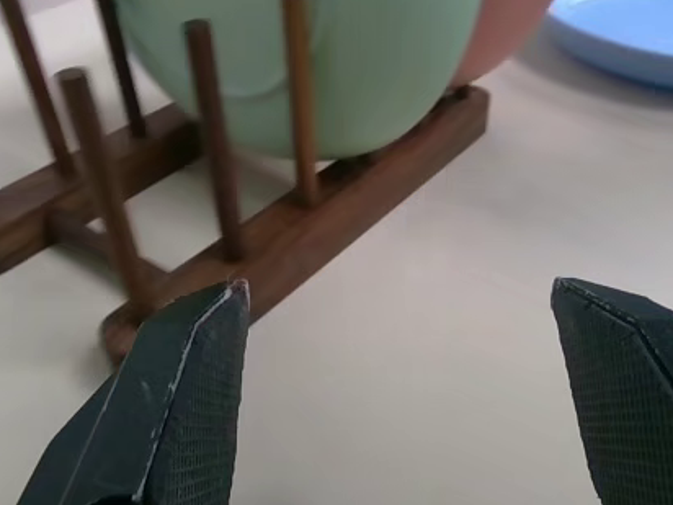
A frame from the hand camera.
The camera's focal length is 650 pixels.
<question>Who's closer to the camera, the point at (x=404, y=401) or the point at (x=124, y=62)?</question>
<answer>the point at (x=404, y=401)</answer>
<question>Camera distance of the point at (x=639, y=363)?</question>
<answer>about 75 mm</answer>
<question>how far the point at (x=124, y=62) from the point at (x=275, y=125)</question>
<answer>about 76 mm</answer>
